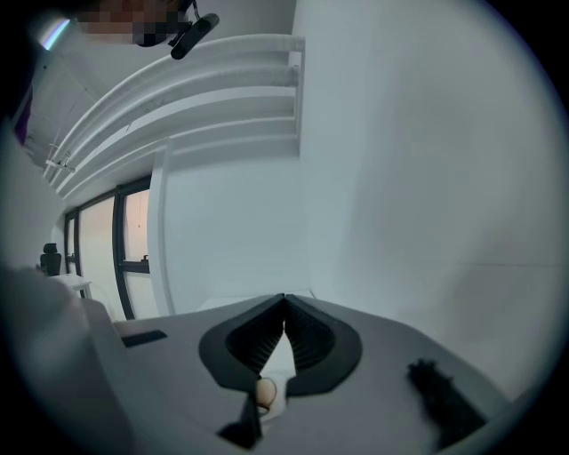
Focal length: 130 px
For my depth test, please say which of the spot at column 357, row 197 and the spot at column 222, row 163 is the farther object. The spot at column 222, row 163.
How much distance lies between the spot at column 222, row 163 and the spot at column 345, row 106, point to point in centimeters? A rough figure will do. Spell it out. Seventy-five centimetres.
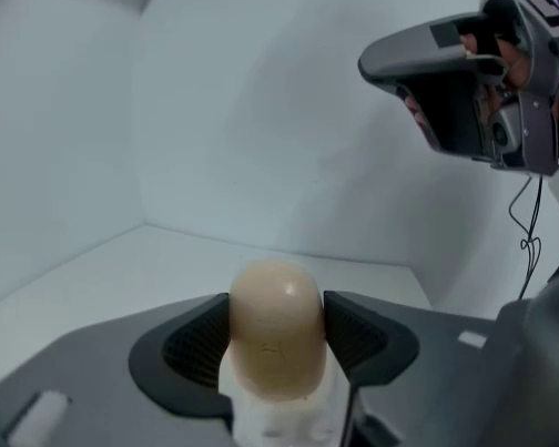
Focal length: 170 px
For my depth test, please say which of the spot at column 423, row 220 and the spot at column 215, row 251 is the farther object. The spot at column 215, row 251.
How much distance lies between the spot at column 346, row 174 and the spot at column 423, row 220, point to point in centimeters? A rough figure will do. Spell it out. Twenty centimetres.
